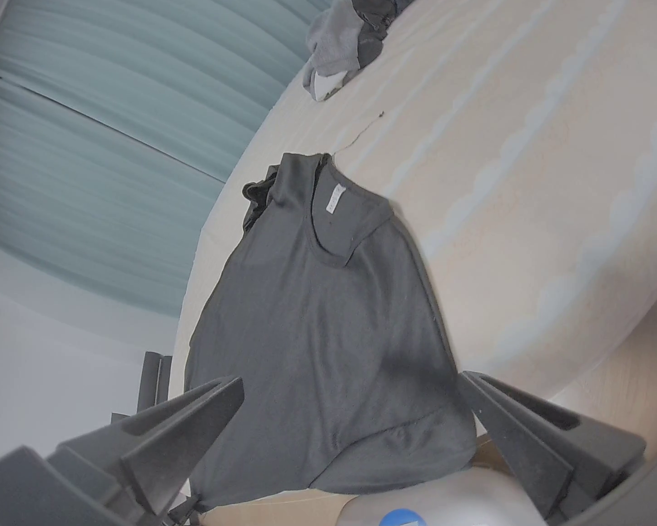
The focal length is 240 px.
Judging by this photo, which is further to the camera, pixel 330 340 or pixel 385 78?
pixel 385 78

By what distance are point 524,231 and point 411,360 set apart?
97 mm

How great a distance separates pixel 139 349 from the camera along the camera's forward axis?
72.79 inches

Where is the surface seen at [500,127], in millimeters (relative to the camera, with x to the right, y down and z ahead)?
(118, -95, 125)

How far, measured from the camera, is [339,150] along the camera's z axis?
0.298 metres

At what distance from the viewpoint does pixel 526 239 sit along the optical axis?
9.9 centimetres

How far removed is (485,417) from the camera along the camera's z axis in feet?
0.210

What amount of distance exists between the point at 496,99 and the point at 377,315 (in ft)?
0.618

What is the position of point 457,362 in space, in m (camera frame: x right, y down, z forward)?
(0.070, 0.054, 0.111)

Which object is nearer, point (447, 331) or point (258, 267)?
point (447, 331)

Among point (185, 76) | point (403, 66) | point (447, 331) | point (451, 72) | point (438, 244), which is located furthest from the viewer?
point (185, 76)

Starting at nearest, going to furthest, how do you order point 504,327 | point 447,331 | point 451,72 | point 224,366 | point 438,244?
point 504,327
point 447,331
point 438,244
point 451,72
point 224,366

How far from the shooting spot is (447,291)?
0.420 ft

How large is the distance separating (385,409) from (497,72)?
0.897 feet

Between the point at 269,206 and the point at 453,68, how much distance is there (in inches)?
13.69

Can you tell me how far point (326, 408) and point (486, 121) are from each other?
0.249 metres

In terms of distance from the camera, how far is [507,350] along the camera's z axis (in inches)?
3.68

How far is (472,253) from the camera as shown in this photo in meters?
0.122

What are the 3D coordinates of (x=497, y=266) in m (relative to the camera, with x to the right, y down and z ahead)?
(0.091, 0.002, 0.109)

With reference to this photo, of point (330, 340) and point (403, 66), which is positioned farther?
point (403, 66)

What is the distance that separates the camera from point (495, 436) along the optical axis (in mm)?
57

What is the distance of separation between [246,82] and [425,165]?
62.68 inches

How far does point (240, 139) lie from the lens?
4.723 ft
